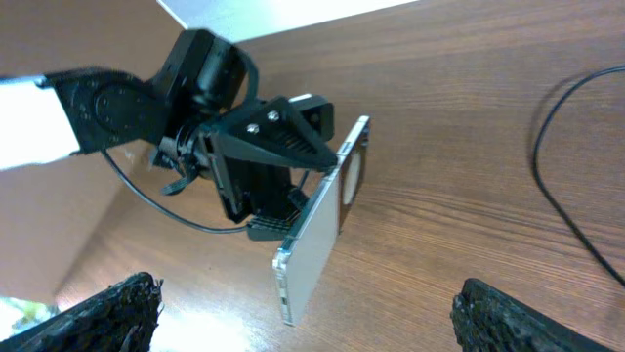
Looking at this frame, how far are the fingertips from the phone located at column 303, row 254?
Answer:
8.9cm
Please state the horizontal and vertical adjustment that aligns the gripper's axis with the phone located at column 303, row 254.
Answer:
left: 0.4cm; down: 4.6cm
